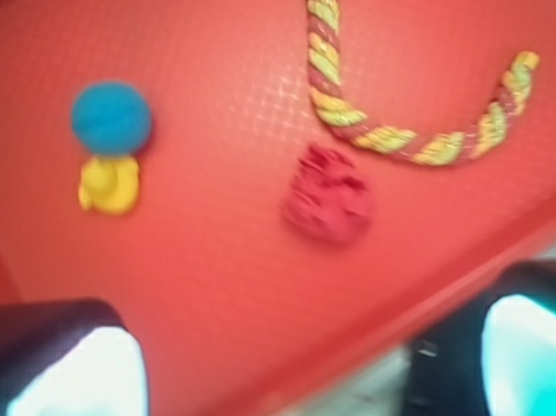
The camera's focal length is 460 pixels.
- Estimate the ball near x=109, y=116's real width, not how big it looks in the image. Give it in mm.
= 38
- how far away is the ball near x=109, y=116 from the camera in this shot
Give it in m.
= 0.224
